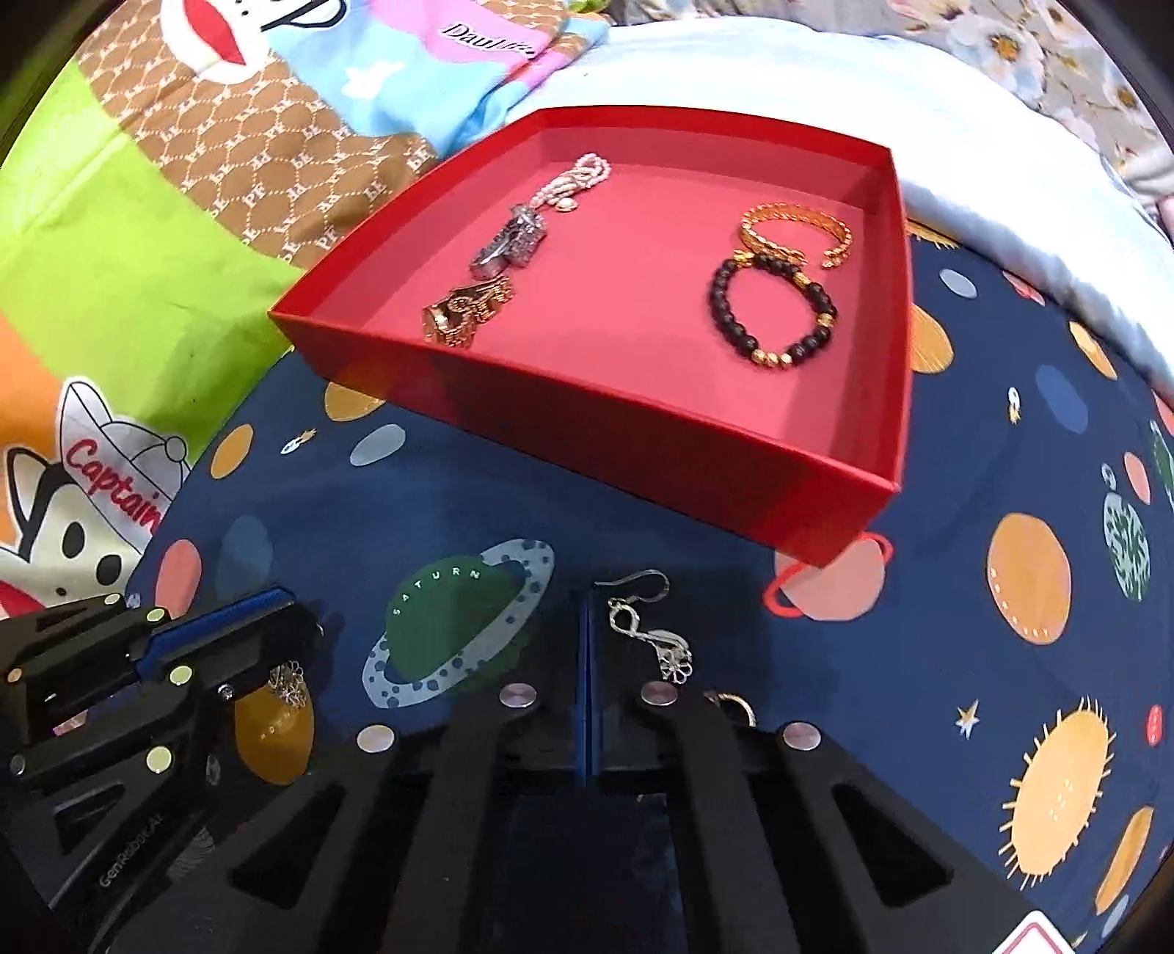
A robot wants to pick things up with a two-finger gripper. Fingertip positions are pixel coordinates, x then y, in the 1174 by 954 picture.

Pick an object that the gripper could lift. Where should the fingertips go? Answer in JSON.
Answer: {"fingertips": [[477, 244], [550, 246]]}

